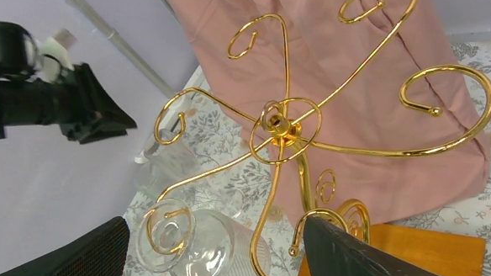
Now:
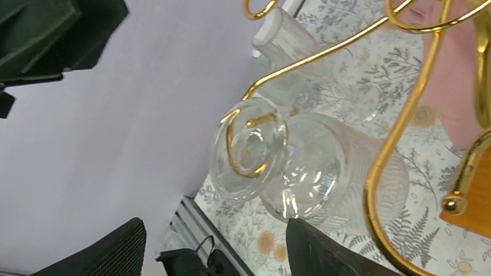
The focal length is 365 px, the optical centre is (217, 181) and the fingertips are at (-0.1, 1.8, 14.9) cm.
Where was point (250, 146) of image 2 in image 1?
[167, 232]
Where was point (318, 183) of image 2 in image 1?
[212, 260]
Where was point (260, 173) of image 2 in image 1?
[178, 250]
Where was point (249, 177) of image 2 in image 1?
[168, 254]
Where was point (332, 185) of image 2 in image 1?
[222, 261]
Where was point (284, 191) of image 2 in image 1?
[189, 266]
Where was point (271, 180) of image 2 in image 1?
[184, 256]
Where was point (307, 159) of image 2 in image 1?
[205, 242]
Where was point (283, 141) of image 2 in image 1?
[192, 228]
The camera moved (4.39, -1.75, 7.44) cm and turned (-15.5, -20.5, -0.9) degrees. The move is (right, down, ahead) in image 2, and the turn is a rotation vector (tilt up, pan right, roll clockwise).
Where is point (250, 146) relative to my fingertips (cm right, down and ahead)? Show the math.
Match in image 1: (167, 232)
Lens distortion: small
With the camera's turn undone = (167, 232) rotated by (15.5, 20.5, 0.9) degrees = (300, 132)
Disparity in x = 300 - 250 = 50 px
Pixels from centre = 300 - 217 = 83 px
Depth = (focal length * move right - pixels from centre * move ahead) / disparity = (365 * 4.39 - 83 * 7.44) / 50 = (1602.35 - 617.52) / 50 = 984.83 / 50 = 19.7 cm
Right of the camera = (x - centre x) * depth / focal length = (250 - 217) * 19.7 / 365 = 1.8 cm
Down from the camera = (y - centre y) * depth / focal length = (146 - 181) * 19.7 / 365 = -1.9 cm
From the fingertips = (right, down, depth) - fingertips = (1.8, -1.9, 19.7) - (-0.1, 1.8, 14.9) = (1.9, -3.7, 4.8) cm
Is that point where the fingertips would close? no
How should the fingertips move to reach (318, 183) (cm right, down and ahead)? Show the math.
Match in image 1: (212, 260)
Lens distortion: small
With the camera's turn undone = (212, 260) rotated by (15.5, 20.5, 0.9) degrees = (347, 162)
Disparity in x = 347 - 318 = 29 px
Pixels from centre = 347 - 217 = 130 px
Depth = (focal length * move right - pixels from centre * move ahead) / disparity = (365 * 4.39 - 130 * 7.44) / 29 = (1602.35 - 967.2) / 29 = 635.15 / 29 = 21.9 cm
Right of the camera = (x - centre x) * depth / focal length = (318 - 217) * 21.9 / 365 = 6.1 cm
Down from the camera = (y - centre y) * depth / focal length = (183 - 181) * 21.9 / 365 = 0.1 cm
From the fingertips = (right, down, depth) - fingertips = (6.1, 0.1, 21.9) - (-0.1, 1.8, 14.9) = (6.2, -1.7, 7.0) cm
Is that point where the fingertips would close? no
